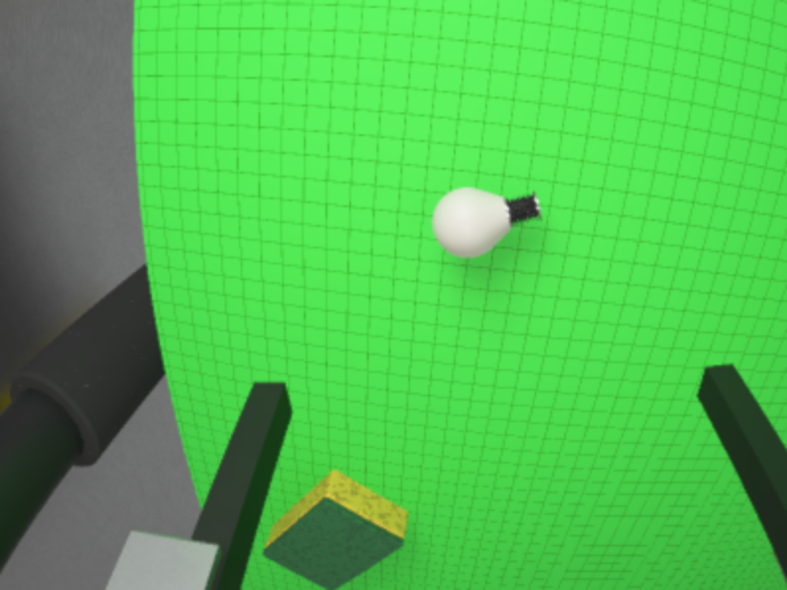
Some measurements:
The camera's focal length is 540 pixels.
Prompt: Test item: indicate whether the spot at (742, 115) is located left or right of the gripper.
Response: Right.

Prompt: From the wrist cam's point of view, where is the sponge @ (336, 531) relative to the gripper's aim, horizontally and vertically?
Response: Left 8.3 cm, down 20.9 cm.

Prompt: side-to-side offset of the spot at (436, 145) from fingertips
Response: Left 1.7 cm.

